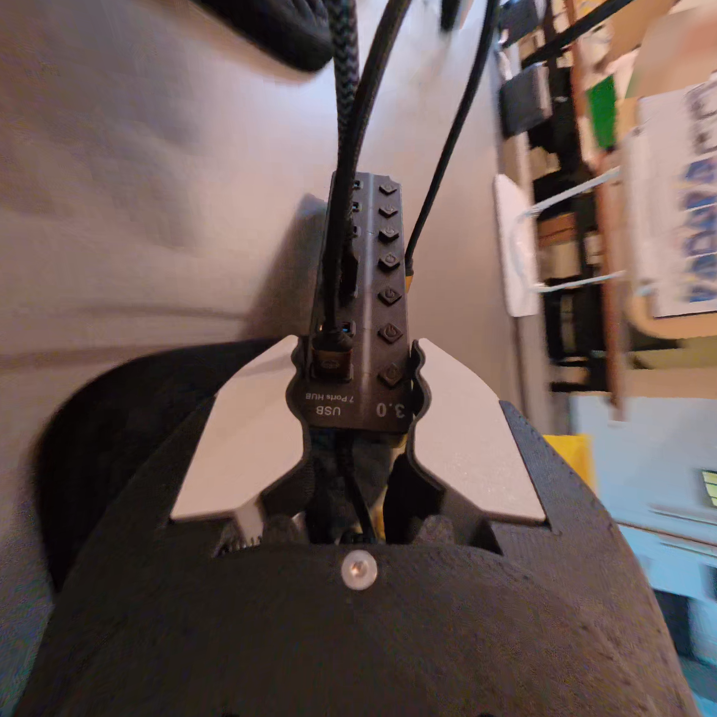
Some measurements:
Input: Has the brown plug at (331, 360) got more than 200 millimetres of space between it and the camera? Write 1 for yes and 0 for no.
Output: 0
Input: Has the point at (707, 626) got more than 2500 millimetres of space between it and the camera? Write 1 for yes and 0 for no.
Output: 1
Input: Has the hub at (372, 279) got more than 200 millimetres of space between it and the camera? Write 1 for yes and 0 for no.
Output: 0
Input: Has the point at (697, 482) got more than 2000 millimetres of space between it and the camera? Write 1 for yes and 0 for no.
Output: 1
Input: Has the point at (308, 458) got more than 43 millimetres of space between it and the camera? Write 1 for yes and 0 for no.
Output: 1
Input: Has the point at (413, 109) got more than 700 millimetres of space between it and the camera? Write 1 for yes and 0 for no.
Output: 0
